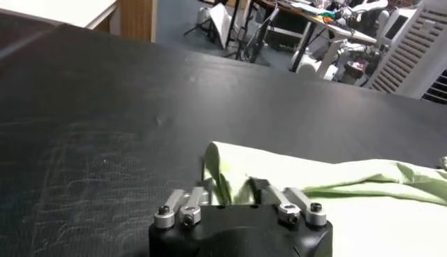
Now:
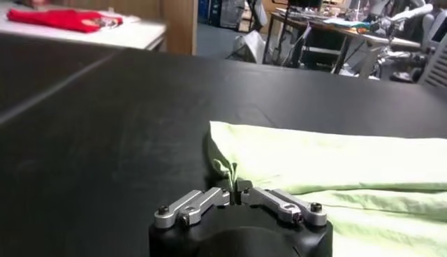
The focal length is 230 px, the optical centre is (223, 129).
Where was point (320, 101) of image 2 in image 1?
[295, 113]
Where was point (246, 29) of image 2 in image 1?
[212, 1]
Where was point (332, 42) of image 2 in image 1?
[296, 23]
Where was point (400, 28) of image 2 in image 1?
[358, 19]
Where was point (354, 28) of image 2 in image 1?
[320, 16]
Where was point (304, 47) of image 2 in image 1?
[269, 27]
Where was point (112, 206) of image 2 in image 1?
out of view
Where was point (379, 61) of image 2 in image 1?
[339, 51]
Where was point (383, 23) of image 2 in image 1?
[344, 13]
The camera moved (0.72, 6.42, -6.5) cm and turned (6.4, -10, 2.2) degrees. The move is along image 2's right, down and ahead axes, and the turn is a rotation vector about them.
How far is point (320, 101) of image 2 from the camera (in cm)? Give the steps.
In image 1: (295, 113)
Lens distortion: small
Without the rotation = (295, 113) rotated by (-6.4, 10, -2.2) degrees = (342, 135)
Disparity in y = 135 - 101 = 34 px
Pixels from centre = 135 - 129 = 6 px
Depth = (focal length * move down - pixels from centre * move ahead) / disparity = (230 * 6.42 - 6 * (-6.5)) / 34 = (1476.6 - (-39)) / 34 = 1515.6 / 34 = 44.6 cm
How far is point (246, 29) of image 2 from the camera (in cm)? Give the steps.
In image 1: (212, 1)
Lens distortion: small
Without the rotation = (212, 1) rotated by (-6.4, 10, -2.2) degrees = (248, 32)
Disparity in y = 32 - 29 = 3 px, too small to triangulate
Depth ≈ 563.2 cm
